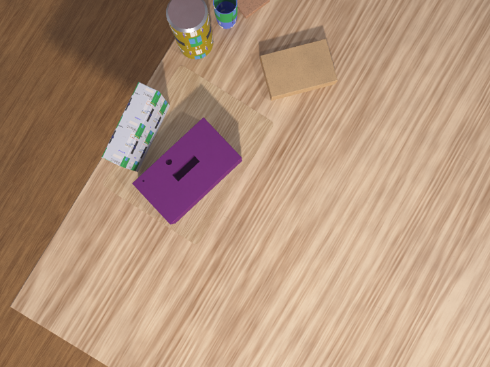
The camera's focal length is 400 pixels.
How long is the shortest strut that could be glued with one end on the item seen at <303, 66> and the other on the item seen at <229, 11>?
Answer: 7.9 cm
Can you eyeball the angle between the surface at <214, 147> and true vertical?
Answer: 90°
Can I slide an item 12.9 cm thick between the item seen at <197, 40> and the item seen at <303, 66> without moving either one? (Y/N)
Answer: N
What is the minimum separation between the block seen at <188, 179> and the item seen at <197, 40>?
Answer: 12.0 cm
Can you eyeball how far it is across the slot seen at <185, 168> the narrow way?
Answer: 1.6 cm
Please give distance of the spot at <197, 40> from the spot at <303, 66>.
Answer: 19.4 cm
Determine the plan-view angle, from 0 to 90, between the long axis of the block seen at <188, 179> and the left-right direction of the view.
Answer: 43°
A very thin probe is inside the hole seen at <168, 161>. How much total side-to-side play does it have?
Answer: 1.1 cm
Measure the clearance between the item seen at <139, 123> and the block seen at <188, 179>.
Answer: 2.0 cm
